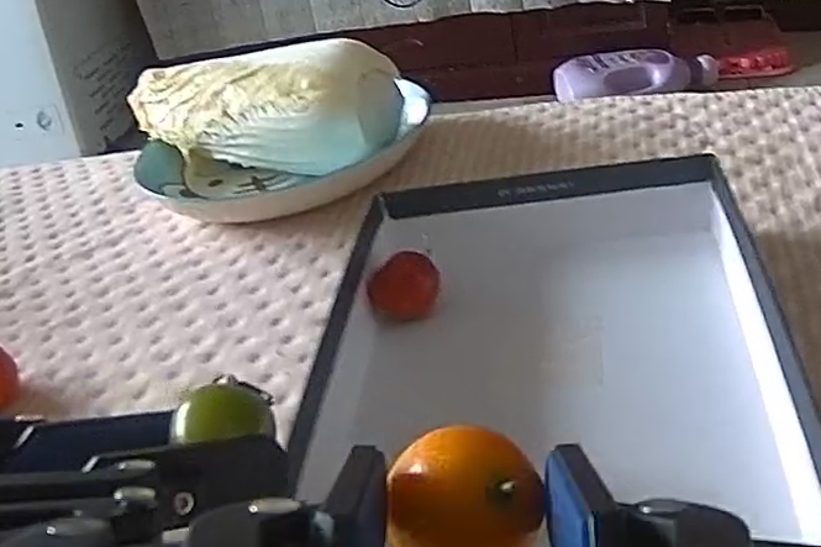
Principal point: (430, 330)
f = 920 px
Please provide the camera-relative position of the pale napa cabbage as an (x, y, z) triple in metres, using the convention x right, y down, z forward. (-0.090, -0.083, 0.548)
